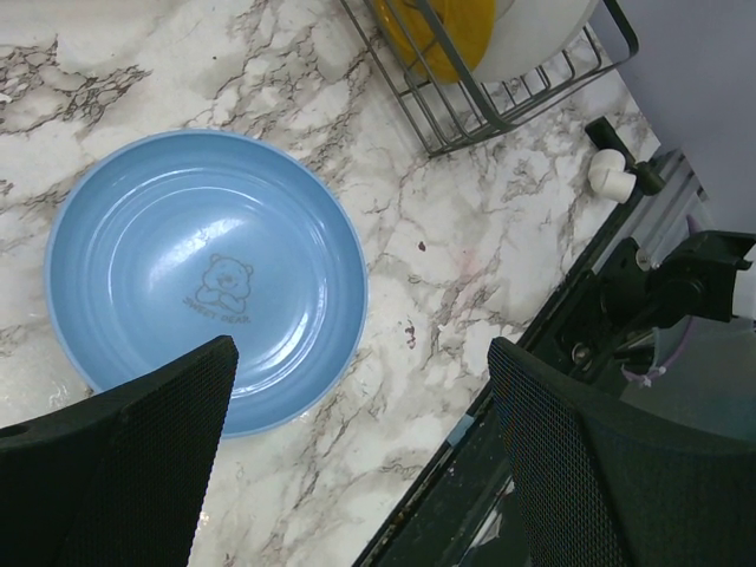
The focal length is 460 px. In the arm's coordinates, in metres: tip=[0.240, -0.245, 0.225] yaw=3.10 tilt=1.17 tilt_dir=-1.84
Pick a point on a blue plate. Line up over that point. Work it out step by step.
Blue plate: at (197, 235)
Where the gripper would land: (235, 376)
Offset right in the image ≈ -0.037 m
Offset up in the image ≈ 0.092 m
Image right, in the arm's axes = (cos(yaw), sin(yaw)) = (cos(3.10), sin(3.10)) = (-0.999, 0.042)
Image up, in the arm's axes = (-sin(yaw), cos(yaw)) = (-0.042, -0.999)
Move = offset right × image right + offset up × image up = -0.037 × (-0.999, 0.042) + 0.092 × (-0.042, -0.999) = (0.033, -0.093) m
Target = tip + move = (0.240, -0.245) + (0.033, -0.093) = (0.273, -0.338) m
Length of the move = √(0.033² + (-0.093)²) = 0.099 m
Lined up to begin with (within 0.02 m)? 0.099 ≥ 0.02, so no
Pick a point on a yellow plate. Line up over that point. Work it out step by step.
Yellow plate: at (466, 18)
Where the gripper would land: (235, 376)
Offset right in the image ≈ 0.130 m
Offset up in the image ≈ 0.269 m
Image right, in the arm's axes = (cos(yaw), sin(yaw)) = (cos(3.10), sin(3.10)) = (-0.999, 0.042)
Image up, in the arm's axes = (-sin(yaw), cos(yaw)) = (-0.042, -0.999)
Move = offset right × image right + offset up × image up = 0.130 × (-0.999, 0.042) + 0.269 × (-0.042, -0.999) = (-0.141, -0.263) m
Target = tip + move = (0.240, -0.245) + (-0.141, -0.263) = (0.099, -0.508) m
Length of the move = √((-0.141)² + (-0.263)²) = 0.298 m
Lined up to begin with (within 0.02 m)? 0.298 ≥ 0.02, so no
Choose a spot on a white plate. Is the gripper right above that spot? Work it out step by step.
White plate: at (534, 30)
Where the gripper would land: (235, 376)
Offset right in the image ≈ 0.181 m
Offset up in the image ≈ 0.264 m
Image right, in the arm's axes = (cos(yaw), sin(yaw)) = (cos(3.10), sin(3.10)) = (-0.999, 0.042)
Image up, in the arm's axes = (-sin(yaw), cos(yaw)) = (-0.042, -0.999)
Move = offset right × image right + offset up × image up = 0.181 × (-0.999, 0.042) + 0.264 × (-0.042, -0.999) = (-0.192, -0.256) m
Target = tip + move = (0.240, -0.245) + (-0.192, -0.256) = (0.048, -0.501) m
Length of the move = √((-0.192)² + (-0.256)²) = 0.320 m
Lined up (within 0.02 m)? 0.320 ≥ 0.02, so no
